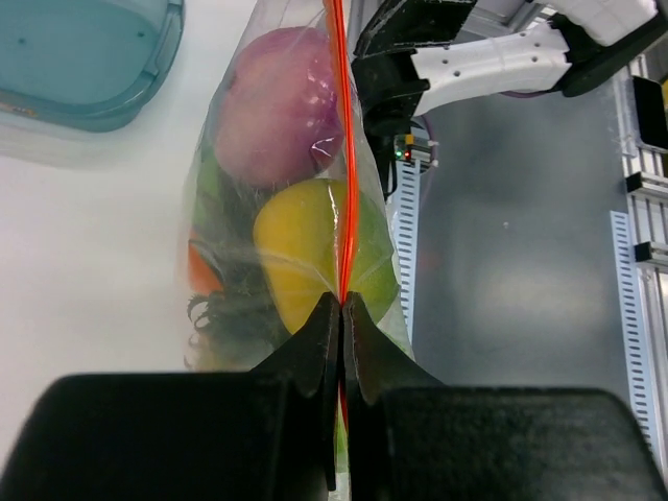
farther from viewpoint the point at (95,20) vs the point at (285,221) ... the point at (95,20)
dist the point at (638,385) to the point at (95,20) ... 35 inches
farther from lens, the point at (163,439) or the point at (197,108) ... the point at (197,108)
the point at (564,190) depth from viewpoint ... 26 inches
the point at (638,385) camera distance ... 23 inches
distance from the point at (285,221) to the point at (564,190) ... 25 inches
